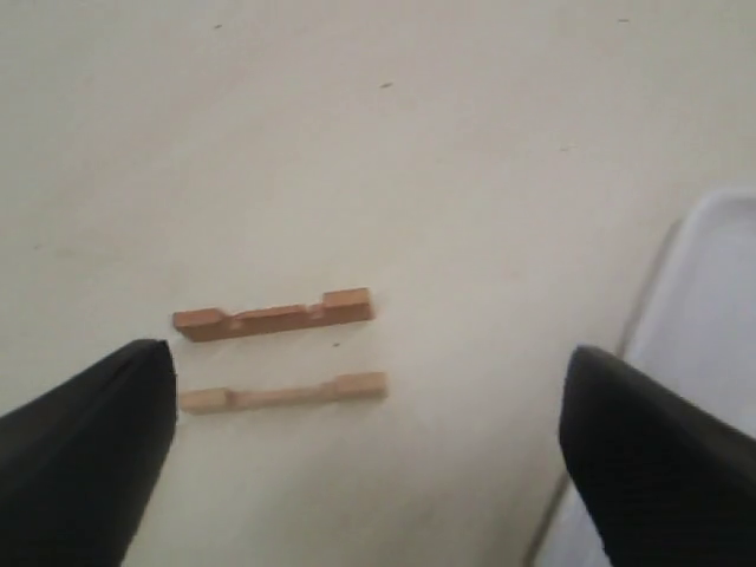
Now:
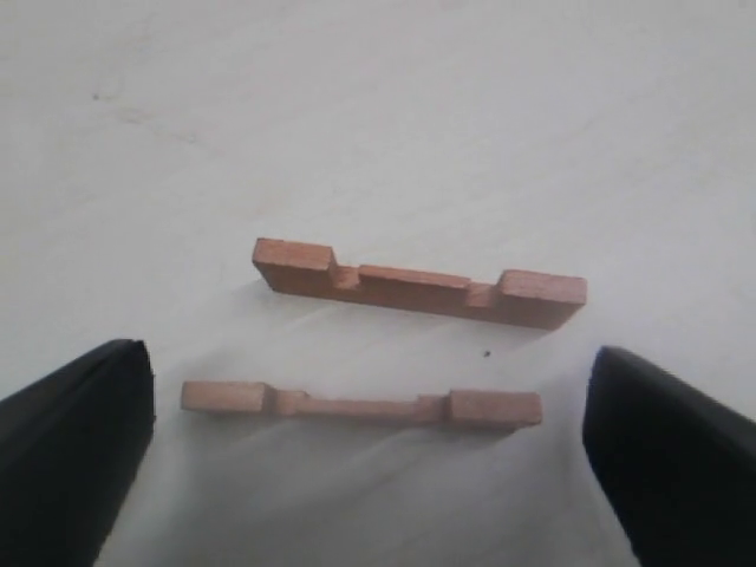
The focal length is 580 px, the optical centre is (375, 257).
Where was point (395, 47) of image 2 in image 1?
[237, 161]
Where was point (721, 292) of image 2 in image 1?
[462, 271]
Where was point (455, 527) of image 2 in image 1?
[334, 451]
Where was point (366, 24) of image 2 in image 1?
[215, 149]
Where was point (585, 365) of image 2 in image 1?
[392, 335]
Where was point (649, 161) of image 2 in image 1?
[409, 200]
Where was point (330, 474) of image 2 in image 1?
[254, 443]
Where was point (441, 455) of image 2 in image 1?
[318, 412]
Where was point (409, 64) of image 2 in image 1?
[249, 170]
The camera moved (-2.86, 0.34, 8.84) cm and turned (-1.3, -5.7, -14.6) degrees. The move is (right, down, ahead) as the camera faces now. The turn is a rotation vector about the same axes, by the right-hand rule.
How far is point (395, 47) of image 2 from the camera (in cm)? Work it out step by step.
Same point in image 1: (237, 161)
Lens distortion: small
Without the rotation = (237, 161) rotated by (1.3, 5.7, 14.6) degrees = (325, 125)
Shift in y = 125 - 47 = 78 px
Pixels from centre = 125 - 257 = -132 px
Depth = (focal length × move down - pixels from centre × move ahead) / shift = (580 × 0.34 - (-132) × 8.84) / 78 = (197.2 - (-1166.88)) / 78 = 1364.08 / 78 = 17.5 cm
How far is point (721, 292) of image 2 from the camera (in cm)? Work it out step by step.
Same point in image 1: (462, 271)
Lens distortion: small
Without the rotation = (462, 271) rotated by (1.3, 5.7, 14.6) degrees = (517, 287)
Shift in x = 517 - 721 = -204 px
Pixels from centre = 517 - 375 = 142 px
Depth = (focal length × move right - pixels from centre × move ahead) / shift = (580 × (-2.86) - 142 × 8.84) / (-204) = (-1658.8 - 1255.28) / (-204) = -2914.08 / (-204) = 14.3 cm
